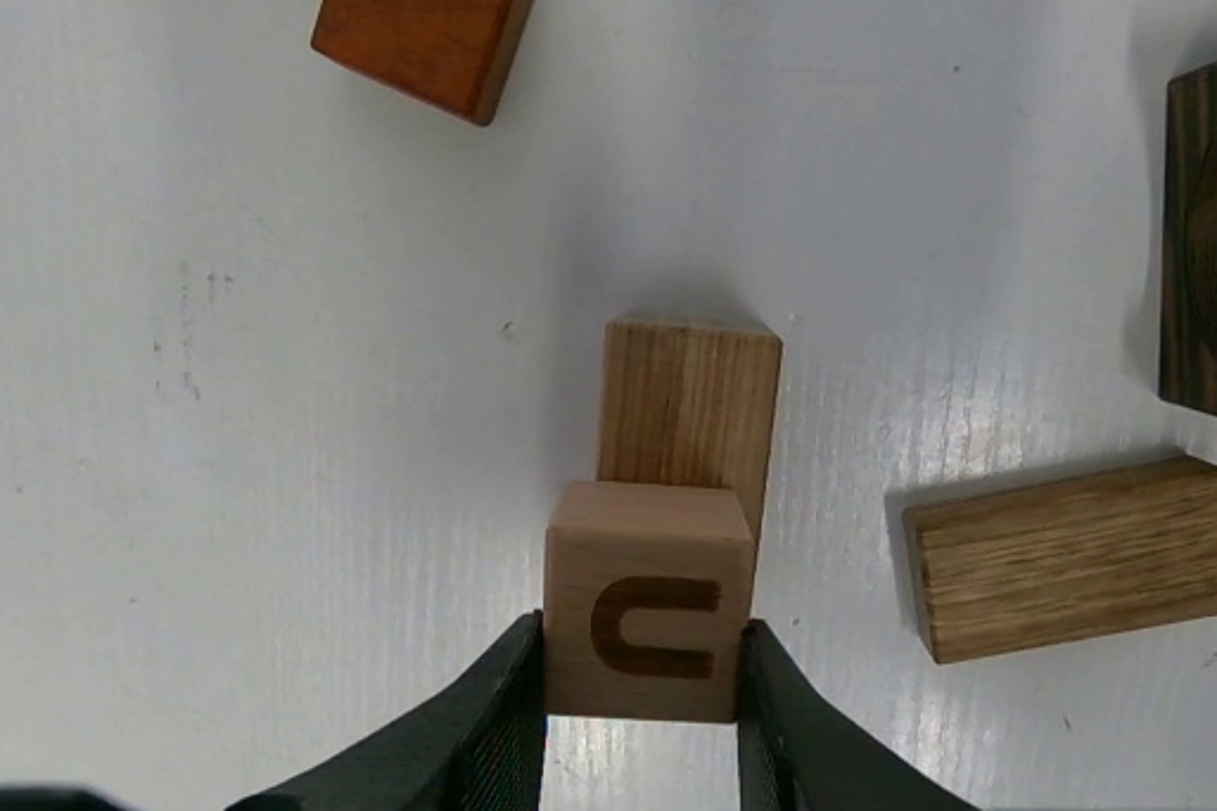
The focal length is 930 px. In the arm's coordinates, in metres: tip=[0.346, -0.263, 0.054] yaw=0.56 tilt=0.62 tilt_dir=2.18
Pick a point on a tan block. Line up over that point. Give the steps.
Tan block: pixel (691, 401)
Spot straight below the gripper: (645, 637)
Error right in the picture ≈ 0.007 m
Error up in the picture ≈ 0.036 m
Picture right, in the arm's axes = (cos(yaw), sin(yaw)) = (cos(0.56), sin(0.56)) = (0.847, 0.531)
Picture up, in the arm's axes = (-sin(yaw), cos(yaw)) = (-0.531, 0.847)
Move = error right × picture right + error up × picture up = 0.007 × (0.847, 0.531) + 0.036 × (-0.531, 0.847) = (-0.013, 0.034) m
Goal = tip + move = (0.346, -0.263) + (-0.013, 0.034) = (0.333, -0.229) m
Length of the move = √((-0.013)² + 0.034²) = 0.036 m
Lined up before the move (within 0.02 m)? 0.036 ≥ 0.02, so no
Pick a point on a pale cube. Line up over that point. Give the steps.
Pale cube: pixel (651, 575)
Spot straight below the gripper: (645, 637)
Error right in the picture ≈ 0.002 m
Error up in the picture ≈ 0.015 m
Picture right, in the arm's axes = (cos(yaw), sin(yaw)) = (cos(0.56), sin(0.56)) = (0.847, 0.531)
Picture up, in the arm's axes = (-sin(yaw), cos(yaw)) = (-0.531, 0.847)
Move = error right × picture right + error up × picture up = 0.002 × (0.847, 0.531) + 0.015 × (-0.531, 0.847) = (-0.006, 0.014) m
Goal = tip + move = (0.346, -0.263) + (-0.006, 0.014) = (0.340, -0.249) m
Length of the move = √((-0.006)² + 0.014²) = 0.015 m
Lined up before the move (within 0.02 m)? 0.015 < 0.02, so yes
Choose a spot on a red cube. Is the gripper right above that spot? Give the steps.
Red cube: pixel (428, 24)
Spot straight below the gripper: (645, 637)
Error right in the picture ≈ -0.038 m
Error up in the picture ≈ 0.097 m
Picture right, in the arm's axes = (cos(yaw), sin(yaw)) = (cos(0.56), sin(0.56)) = (0.847, 0.531)
Picture up, in the arm's axes = (-sin(yaw), cos(yaw)) = (-0.531, 0.847)
Move = error right × picture right + error up × picture up = -0.038 × (0.847, 0.531) + 0.097 × (-0.531, 0.847) = (-0.084, 0.062) m
Goal = tip + move = (0.346, -0.263) + (-0.084, 0.062) = (0.262, -0.201) m
Length of the move = √((-0.084)² + 0.062²) = 0.104 m
Lined up (within 0.02 m)? 0.104 ≥ 0.02, so no
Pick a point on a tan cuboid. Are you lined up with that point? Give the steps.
Tan cuboid: pixel (1071, 558)
Spot straight below the gripper: (645, 637)
Error right in the picture ≈ 0.080 m
Error up in the picture ≈ 0.004 m
Picture right, in the arm's axes = (cos(yaw), sin(yaw)) = (cos(0.56), sin(0.56)) = (0.847, 0.531)
Picture up, in the arm's axes = (-sin(yaw), cos(yaw)) = (-0.531, 0.847)
Move = error right × picture right + error up × picture up = 0.080 × (0.847, 0.531) + 0.004 × (-0.531, 0.847) = (0.066, 0.046) m
Goal = tip + move = (0.346, -0.263) + (0.066, 0.046) = (0.412, -0.217) m
Length of the move = √(0.066² + 0.046²) = 0.080 m
Lined up (within 0.02 m)? 0.080 ≥ 0.02, so no
